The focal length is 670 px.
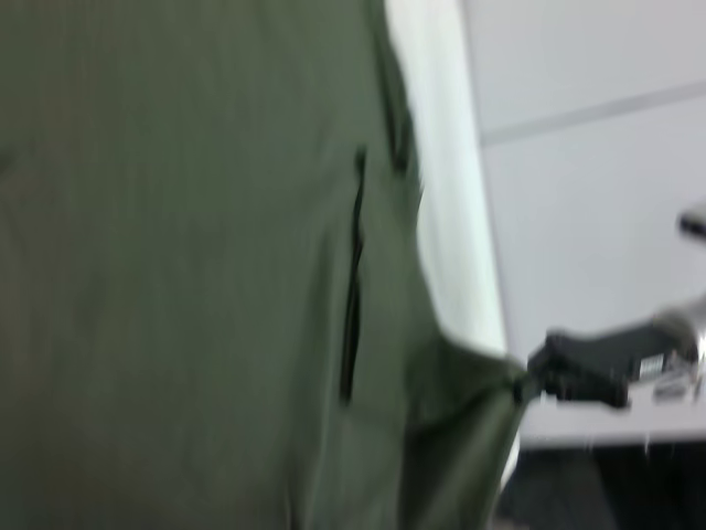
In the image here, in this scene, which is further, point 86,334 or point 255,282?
point 255,282

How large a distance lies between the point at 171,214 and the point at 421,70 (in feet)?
1.516

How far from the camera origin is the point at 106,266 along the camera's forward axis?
0.252 metres

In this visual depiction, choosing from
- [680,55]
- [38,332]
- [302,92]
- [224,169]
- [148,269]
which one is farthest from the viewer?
[680,55]

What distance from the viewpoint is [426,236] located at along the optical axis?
2.066ft

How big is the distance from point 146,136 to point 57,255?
2.76 inches

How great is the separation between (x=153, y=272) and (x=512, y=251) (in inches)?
27.56

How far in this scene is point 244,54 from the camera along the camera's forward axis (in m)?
0.357

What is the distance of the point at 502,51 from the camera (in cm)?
89.1

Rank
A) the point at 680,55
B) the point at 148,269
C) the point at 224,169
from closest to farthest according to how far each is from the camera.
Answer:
the point at 148,269 < the point at 224,169 < the point at 680,55

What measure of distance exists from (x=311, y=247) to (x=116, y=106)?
16.1 cm

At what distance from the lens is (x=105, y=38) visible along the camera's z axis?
265mm

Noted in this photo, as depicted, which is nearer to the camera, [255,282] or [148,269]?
[148,269]

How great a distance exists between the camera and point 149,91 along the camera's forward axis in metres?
0.284

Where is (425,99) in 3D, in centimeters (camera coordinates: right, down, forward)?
(8.1, -17.2, 68.2)

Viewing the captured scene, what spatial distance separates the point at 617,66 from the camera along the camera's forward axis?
32.89 inches

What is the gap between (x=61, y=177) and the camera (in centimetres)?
23.7

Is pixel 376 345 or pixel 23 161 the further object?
pixel 376 345

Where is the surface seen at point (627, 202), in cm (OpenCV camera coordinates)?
(35.1, -8.4, 84.5)

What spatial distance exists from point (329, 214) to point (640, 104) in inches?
22.43

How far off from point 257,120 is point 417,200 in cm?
26.2

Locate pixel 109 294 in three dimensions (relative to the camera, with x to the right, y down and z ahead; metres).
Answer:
(-0.088, 0.009, 0.252)

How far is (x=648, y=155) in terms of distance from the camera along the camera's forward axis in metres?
0.830
